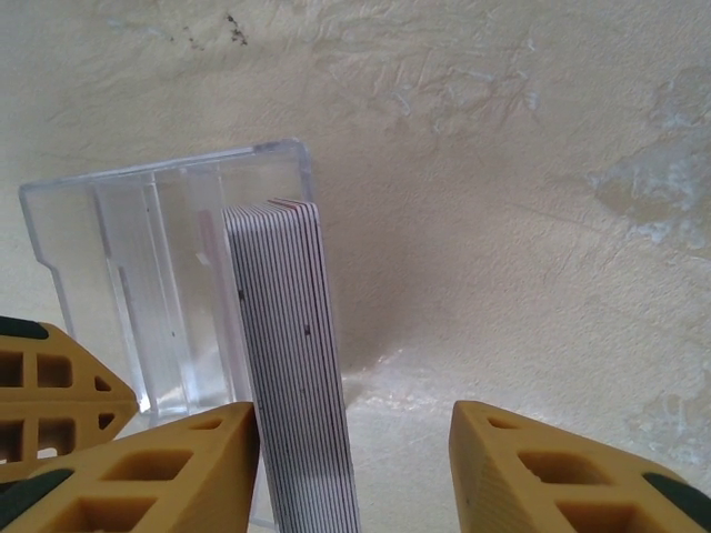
[INFO] the surface at (289, 56) range from camera: 15.0 cm
[INFO] the surface at (499, 389) range from camera: 15.9 cm
[INFO] the surface at (546, 375) range from camera: 15.4 cm
[INFO] the surface at (27, 308) range from camera: 20.1 cm
[INFO] the surface at (102, 220) range from camera: 18.1 cm
